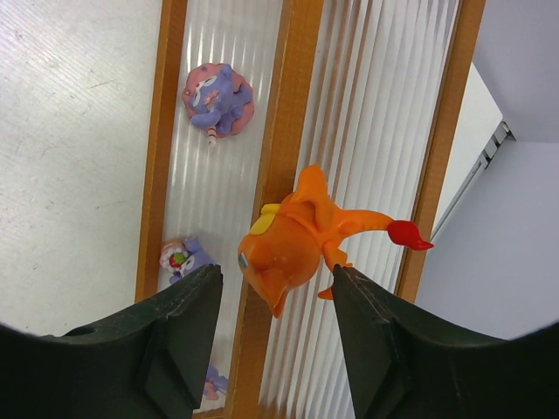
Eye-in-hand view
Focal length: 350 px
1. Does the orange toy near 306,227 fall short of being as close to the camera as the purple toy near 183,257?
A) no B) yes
A
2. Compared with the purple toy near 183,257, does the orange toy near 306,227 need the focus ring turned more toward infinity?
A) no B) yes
A
